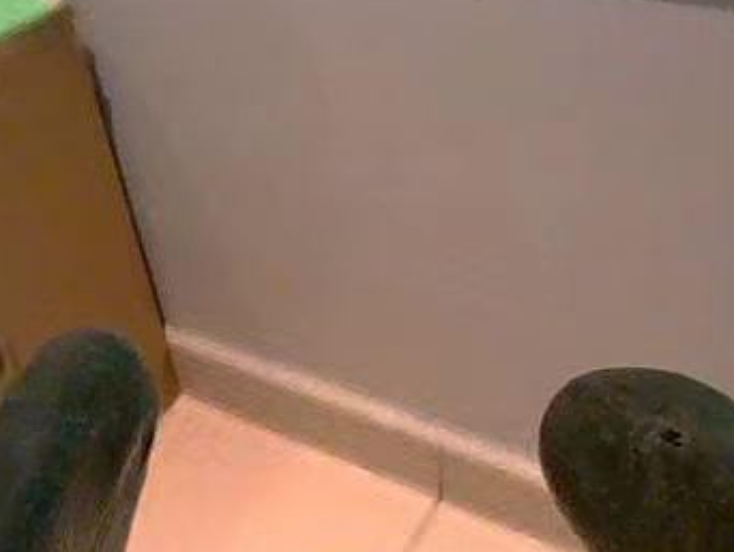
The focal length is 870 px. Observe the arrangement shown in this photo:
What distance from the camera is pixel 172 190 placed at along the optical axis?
901 millimetres

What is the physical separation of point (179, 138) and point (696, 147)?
1.580 ft

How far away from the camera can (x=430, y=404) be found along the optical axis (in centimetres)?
88.7

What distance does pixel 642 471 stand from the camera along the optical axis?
0.276 feet

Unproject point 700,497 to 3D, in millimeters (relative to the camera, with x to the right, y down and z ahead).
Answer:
(28, 19, 75)

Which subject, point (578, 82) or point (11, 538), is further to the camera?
point (578, 82)

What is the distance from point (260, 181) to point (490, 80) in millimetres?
276

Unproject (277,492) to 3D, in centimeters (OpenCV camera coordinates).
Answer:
(-9.7, 23.4, 92.3)

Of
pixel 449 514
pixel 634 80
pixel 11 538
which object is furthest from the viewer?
pixel 449 514

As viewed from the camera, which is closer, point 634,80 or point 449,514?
point 634,80

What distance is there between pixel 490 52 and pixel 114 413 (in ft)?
1.898

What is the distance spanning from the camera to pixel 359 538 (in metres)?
0.872

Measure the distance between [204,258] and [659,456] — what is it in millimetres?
882

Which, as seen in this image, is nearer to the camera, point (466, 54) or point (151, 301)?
point (466, 54)

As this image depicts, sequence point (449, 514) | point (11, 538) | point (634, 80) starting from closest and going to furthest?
1. point (11, 538)
2. point (634, 80)
3. point (449, 514)

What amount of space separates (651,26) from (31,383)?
1.774ft

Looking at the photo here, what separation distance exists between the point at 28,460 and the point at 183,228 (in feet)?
2.883

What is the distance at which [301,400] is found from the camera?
935 mm

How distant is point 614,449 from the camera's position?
0.291 feet

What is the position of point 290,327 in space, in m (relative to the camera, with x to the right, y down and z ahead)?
(-0.084, 0.055, 0.931)

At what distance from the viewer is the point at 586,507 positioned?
9.5cm

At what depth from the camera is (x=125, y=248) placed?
872 millimetres

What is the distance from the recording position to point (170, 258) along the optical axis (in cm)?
96.8
